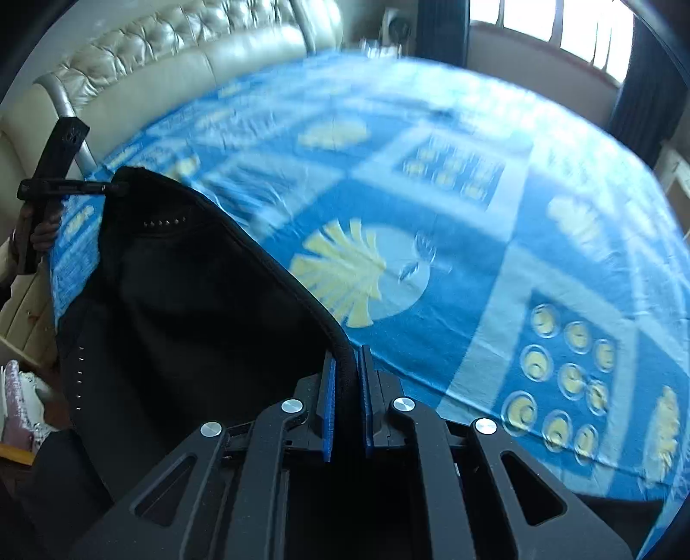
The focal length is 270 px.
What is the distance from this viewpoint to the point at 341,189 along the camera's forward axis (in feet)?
1.021

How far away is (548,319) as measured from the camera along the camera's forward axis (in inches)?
7.92

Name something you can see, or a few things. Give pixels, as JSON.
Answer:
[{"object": "pants", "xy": [194, 323]}, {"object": "cream tufted headboard", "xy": [173, 56]}]

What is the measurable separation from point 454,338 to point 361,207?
176 mm

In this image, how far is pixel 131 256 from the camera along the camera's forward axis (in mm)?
240

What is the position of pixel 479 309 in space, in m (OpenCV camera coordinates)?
(0.116, 0.018, 0.214)

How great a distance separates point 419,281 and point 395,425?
0.176m

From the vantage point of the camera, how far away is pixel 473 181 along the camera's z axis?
0.316m

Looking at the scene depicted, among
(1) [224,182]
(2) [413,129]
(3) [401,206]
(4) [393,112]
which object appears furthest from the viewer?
(4) [393,112]

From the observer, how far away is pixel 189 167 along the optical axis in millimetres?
400

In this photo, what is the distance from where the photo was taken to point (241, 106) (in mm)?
590

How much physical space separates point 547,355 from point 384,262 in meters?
0.179

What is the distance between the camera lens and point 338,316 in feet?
0.717

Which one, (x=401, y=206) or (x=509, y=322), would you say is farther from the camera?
(x=401, y=206)

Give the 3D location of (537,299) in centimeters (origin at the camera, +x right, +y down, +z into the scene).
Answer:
(18.8, 1.0, 21.4)

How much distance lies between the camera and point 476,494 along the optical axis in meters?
0.048

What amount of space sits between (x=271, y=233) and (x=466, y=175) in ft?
0.905

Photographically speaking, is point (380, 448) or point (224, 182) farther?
point (224, 182)
